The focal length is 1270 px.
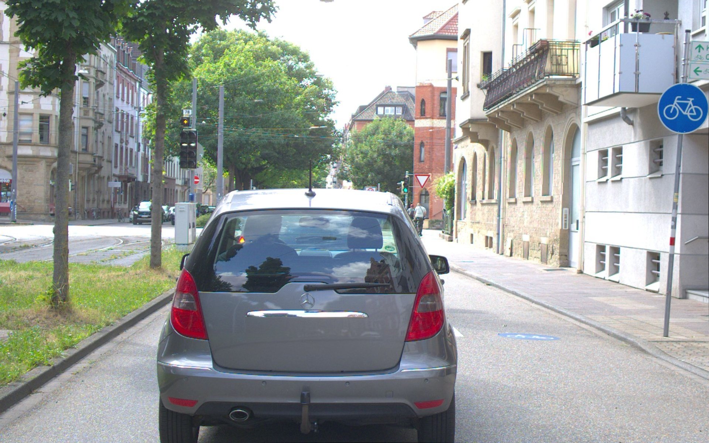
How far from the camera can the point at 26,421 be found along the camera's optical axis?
8713 millimetres

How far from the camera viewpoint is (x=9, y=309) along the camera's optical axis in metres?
15.8

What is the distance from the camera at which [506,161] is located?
45.7 m

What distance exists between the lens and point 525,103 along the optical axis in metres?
35.6

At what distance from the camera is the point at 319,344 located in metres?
7.04

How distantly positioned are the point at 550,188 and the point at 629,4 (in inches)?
365

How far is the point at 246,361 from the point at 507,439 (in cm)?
214

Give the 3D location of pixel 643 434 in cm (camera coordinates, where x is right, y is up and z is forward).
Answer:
(203, -151, 881)

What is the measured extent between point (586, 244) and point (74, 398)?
76.2ft

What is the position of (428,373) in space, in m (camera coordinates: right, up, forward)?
(0.43, -0.87, 7.05)

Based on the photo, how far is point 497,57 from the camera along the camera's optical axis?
1834 inches

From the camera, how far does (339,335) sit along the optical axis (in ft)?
23.2

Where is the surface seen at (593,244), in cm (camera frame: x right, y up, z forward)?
(558, -63, 2922)

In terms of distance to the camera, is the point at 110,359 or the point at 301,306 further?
the point at 110,359

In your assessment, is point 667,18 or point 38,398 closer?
point 38,398

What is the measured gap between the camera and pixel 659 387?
37.0ft

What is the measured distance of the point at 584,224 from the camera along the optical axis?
104 feet

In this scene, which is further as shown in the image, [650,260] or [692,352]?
[650,260]

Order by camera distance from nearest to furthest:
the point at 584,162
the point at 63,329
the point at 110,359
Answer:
the point at 110,359
the point at 63,329
the point at 584,162

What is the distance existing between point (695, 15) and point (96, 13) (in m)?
11.3

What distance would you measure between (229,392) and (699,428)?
402 centimetres

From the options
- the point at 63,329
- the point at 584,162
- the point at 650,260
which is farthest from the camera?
the point at 584,162

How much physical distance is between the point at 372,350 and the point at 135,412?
2.70m
